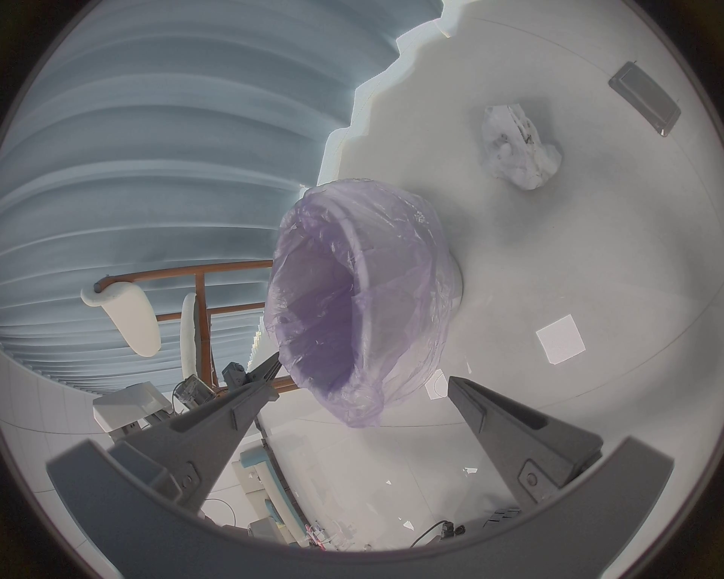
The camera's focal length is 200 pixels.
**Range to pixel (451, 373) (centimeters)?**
32.8

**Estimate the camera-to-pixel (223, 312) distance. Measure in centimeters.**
76.4

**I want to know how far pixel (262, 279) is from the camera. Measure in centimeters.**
89.6

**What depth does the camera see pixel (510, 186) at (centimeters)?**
21.8

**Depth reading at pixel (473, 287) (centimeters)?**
29.2

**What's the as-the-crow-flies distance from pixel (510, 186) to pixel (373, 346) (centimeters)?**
29.5

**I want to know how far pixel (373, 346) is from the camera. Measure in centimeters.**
12.9

